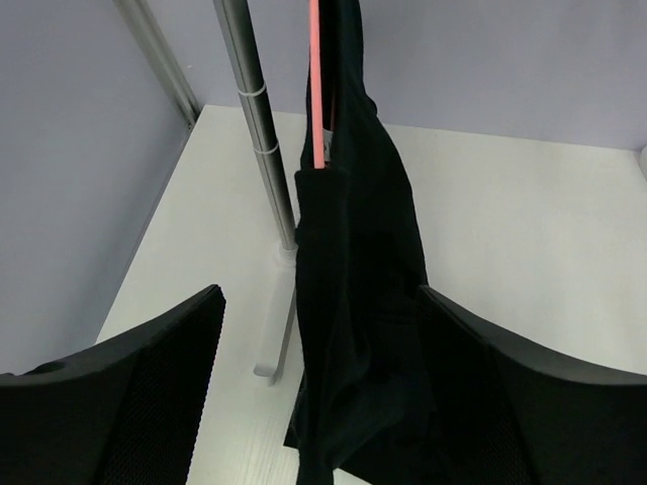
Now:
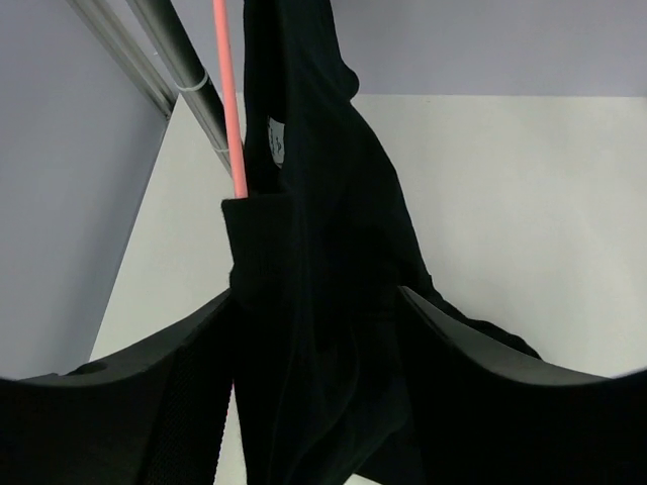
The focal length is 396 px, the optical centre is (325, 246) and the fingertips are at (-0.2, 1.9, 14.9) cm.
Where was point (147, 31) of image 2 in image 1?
[226, 37]
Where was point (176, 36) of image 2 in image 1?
[248, 44]
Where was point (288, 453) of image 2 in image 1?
[332, 378]
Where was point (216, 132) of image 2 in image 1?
[261, 135]
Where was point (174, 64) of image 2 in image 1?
[242, 69]
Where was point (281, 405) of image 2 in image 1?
[333, 335]
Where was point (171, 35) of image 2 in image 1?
[245, 43]
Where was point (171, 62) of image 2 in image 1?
[239, 66]
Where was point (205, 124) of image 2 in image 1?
[253, 127]
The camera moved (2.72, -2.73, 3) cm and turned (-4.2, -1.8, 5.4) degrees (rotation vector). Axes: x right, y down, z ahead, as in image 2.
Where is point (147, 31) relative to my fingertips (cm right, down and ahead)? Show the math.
Match in image 1: (226, 37)
Lens distortion: small
Without the rotation = (226, 37) rotated by (4.2, 1.8, -5.4) degrees = (214, 11)
Disparity in x = 214 - 147 = 67 px
Pixels from centre = 214 - 325 = -111 px
Depth = (focal length * move right - pixels from centre * move ahead) / disparity = (396 * 2.72 - (-111) * 3) / 67 = (1077.12 - (-333)) / 67 = 1410.12 / 67 = 21.0 cm
Right of the camera ≈ -9.6 cm
Down from the camera ≈ -11.6 cm
From the fingertips = (right, down, depth) - fingertips = (-9.6, -11.6, 21.0) - (-0.2, 1.9, 14.9) = (-9.4, -13.5, 6.1) cm
Between the fingers? no
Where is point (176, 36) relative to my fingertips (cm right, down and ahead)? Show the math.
Match in image 1: (248, 44)
Lens distortion: small
Without the rotation = (248, 44) rotated by (4.2, 1.8, -5.4) degrees = (237, 15)
Disparity in x = 237 - 176 = 61 px
Pixels from centre = 237 - 325 = -88 px
Depth = (focal length * move right - pixels from centre * move ahead) / disparity = (396 * 2.72 - (-88) * 3) / 61 = (1077.12 - (-264)) / 61 = 1341.12 / 61 = 22.0 cm
Right of the camera ≈ -8.4 cm
Down from the camera ≈ -11.8 cm
From the fingertips = (right, down, depth) - fingertips = (-8.4, -11.8, 22.0) - (-0.2, 1.9, 14.9) = (-8.2, -13.7, 7.1) cm
Between the fingers? no
